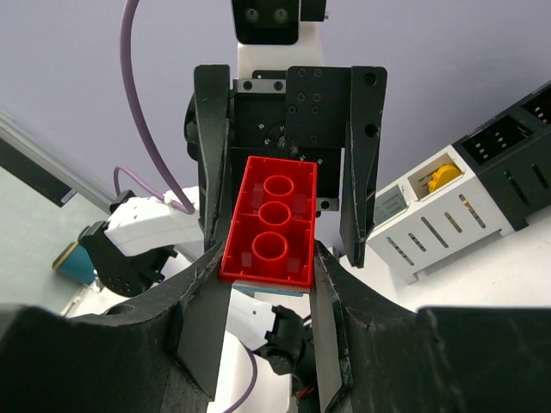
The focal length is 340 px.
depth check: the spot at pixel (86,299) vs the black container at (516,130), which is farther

spot at pixel (86,299)

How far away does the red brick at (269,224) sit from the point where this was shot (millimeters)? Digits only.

127

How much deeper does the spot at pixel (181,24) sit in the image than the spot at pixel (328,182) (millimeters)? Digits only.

355

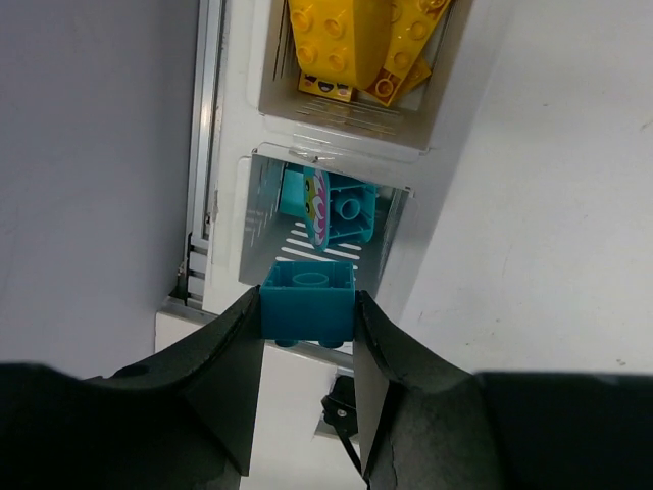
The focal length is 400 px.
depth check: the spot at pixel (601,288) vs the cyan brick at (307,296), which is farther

spot at pixel (601,288)

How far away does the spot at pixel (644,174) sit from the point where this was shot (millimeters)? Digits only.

279

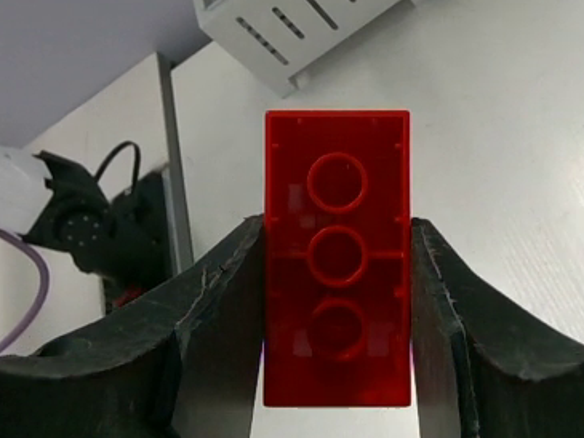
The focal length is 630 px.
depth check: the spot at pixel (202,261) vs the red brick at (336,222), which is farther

red brick at (336,222)

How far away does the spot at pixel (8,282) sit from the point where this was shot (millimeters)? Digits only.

834

